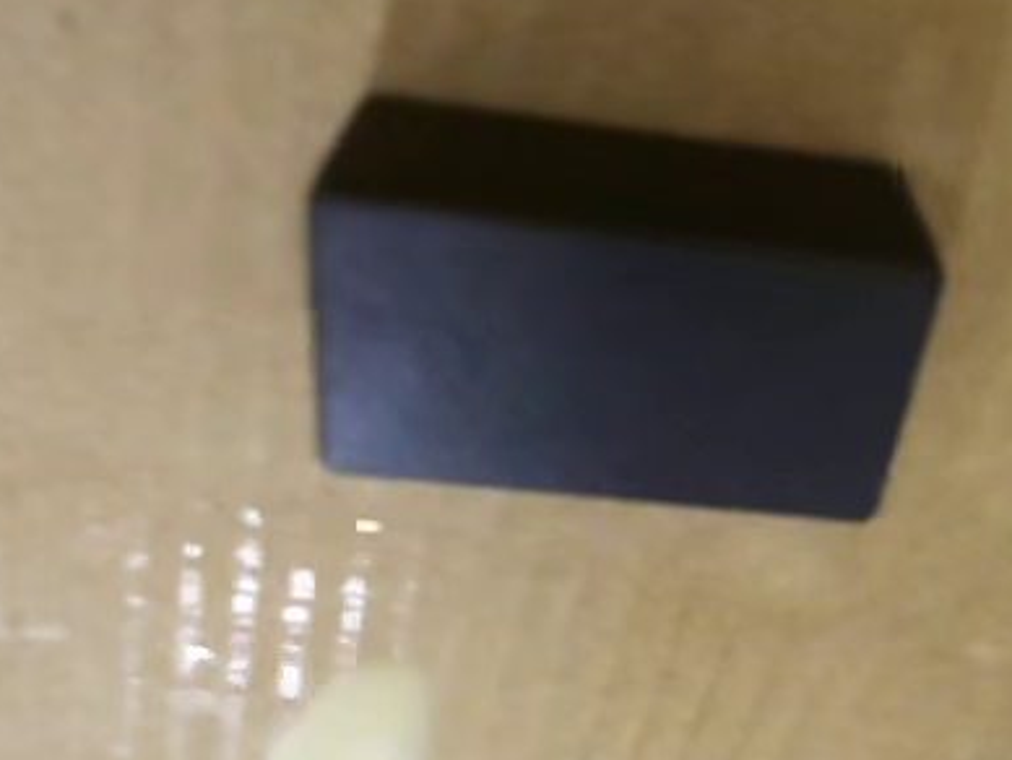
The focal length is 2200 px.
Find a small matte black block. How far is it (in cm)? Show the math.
Location: (615, 344)
Opposite edges: (311, 277), (918, 353)
Span in the image = √((918 - 311)² + (353 - 277)²) = 612 px
Actual span ≈ 3.4 cm
Distance from the camera = focal length · actual span / span in the image = 2200 · 3.4 / 612 = 12.2 cm
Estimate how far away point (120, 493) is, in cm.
15.2
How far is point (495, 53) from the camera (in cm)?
13.1
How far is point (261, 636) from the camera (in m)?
0.162
